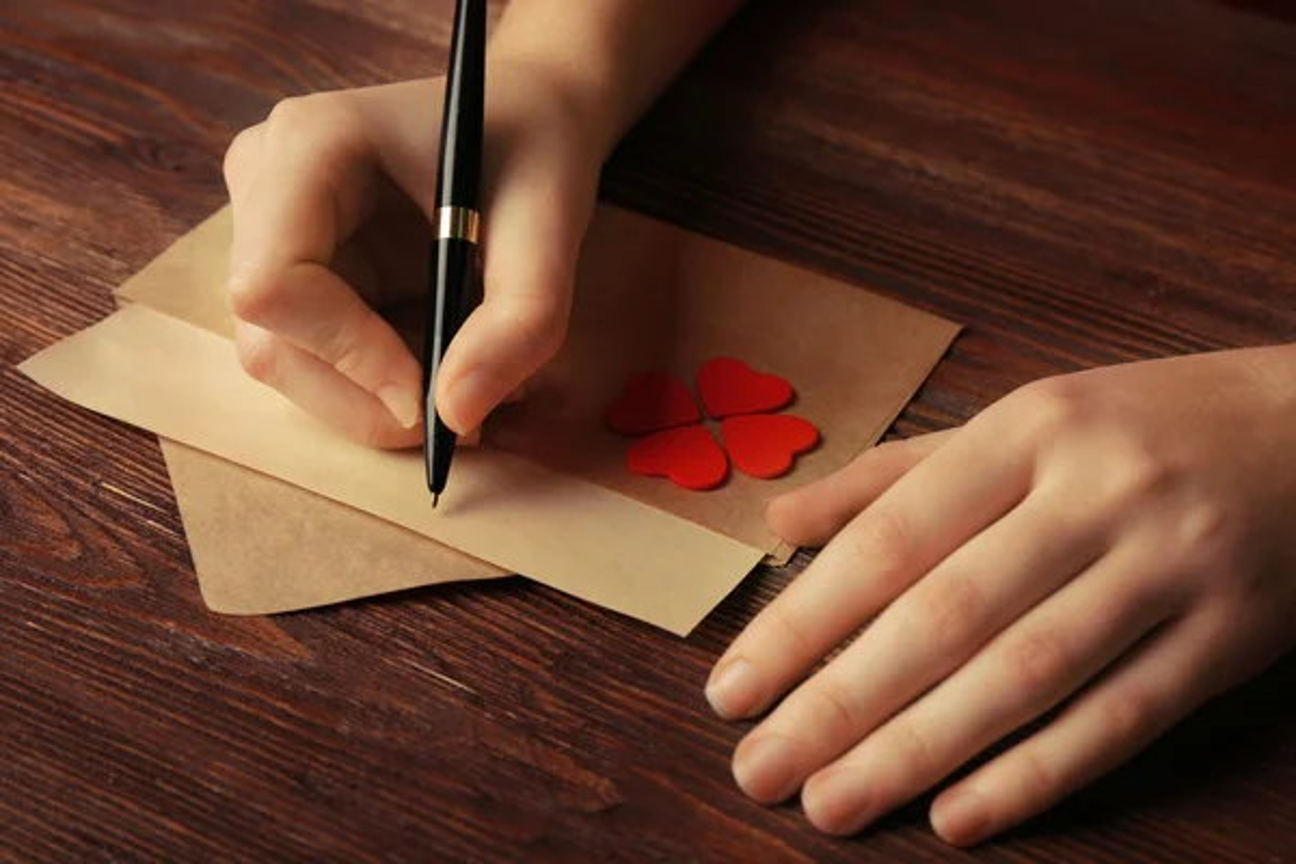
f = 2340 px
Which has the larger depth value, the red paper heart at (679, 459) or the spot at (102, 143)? The spot at (102, 143).
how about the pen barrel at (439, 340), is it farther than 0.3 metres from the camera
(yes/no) Yes.
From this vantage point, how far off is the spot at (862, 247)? ~0.613 metres.
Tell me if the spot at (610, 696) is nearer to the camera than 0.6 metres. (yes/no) Yes.
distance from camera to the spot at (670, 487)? ~0.542 metres.
